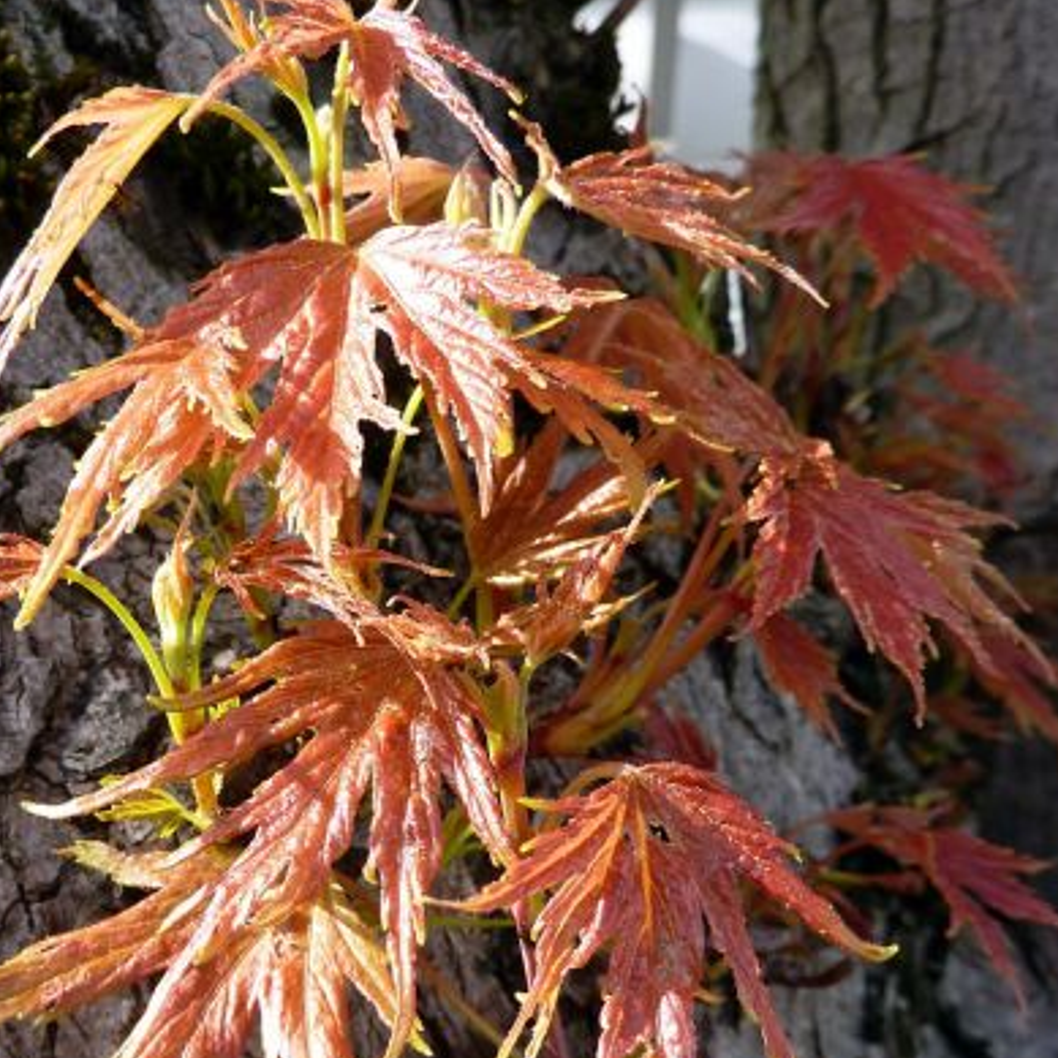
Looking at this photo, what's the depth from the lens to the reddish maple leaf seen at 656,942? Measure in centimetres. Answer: 25.1 cm.
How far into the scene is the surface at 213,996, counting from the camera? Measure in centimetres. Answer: 26.9 cm.
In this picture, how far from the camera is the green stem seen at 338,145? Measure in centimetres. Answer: 26.4 cm.
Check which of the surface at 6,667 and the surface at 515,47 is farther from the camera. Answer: The surface at 515,47.
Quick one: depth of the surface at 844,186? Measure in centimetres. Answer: 33.8 cm.
